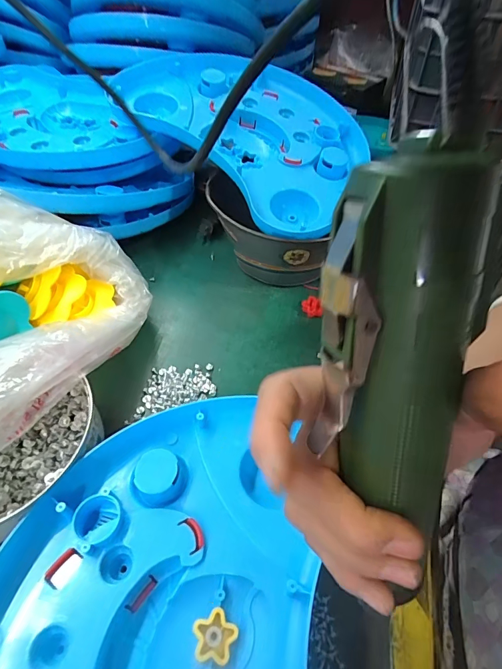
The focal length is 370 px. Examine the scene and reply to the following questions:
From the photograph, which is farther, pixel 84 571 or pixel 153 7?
pixel 153 7

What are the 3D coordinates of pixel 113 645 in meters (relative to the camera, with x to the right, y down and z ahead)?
(-0.084, 0.191, 0.229)

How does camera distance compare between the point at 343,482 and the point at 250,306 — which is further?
the point at 250,306

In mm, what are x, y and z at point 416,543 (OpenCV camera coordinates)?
(60, 76, 136)

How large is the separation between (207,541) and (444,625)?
0.177 m

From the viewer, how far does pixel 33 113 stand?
0.504 metres

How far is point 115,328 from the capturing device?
34.7cm

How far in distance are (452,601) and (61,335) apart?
0.357 m

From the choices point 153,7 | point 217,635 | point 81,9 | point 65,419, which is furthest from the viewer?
point 81,9

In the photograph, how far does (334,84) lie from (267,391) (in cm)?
69.7

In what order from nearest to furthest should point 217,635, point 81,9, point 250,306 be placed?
point 217,635
point 250,306
point 81,9

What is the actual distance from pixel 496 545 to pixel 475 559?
0.056 feet

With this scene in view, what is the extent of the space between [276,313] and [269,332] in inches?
1.20

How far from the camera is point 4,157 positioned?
17.21 inches

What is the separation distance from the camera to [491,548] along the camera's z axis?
9.10 inches

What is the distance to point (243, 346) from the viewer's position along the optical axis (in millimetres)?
410

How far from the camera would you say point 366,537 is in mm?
135

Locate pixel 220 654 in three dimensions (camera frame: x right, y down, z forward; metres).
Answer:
(-0.018, 0.189, 0.221)

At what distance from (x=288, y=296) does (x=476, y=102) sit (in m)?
0.360

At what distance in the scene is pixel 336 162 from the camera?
0.439 meters

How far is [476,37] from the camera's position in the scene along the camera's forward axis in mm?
428

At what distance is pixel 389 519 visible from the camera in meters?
0.139

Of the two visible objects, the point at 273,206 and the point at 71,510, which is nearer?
the point at 71,510
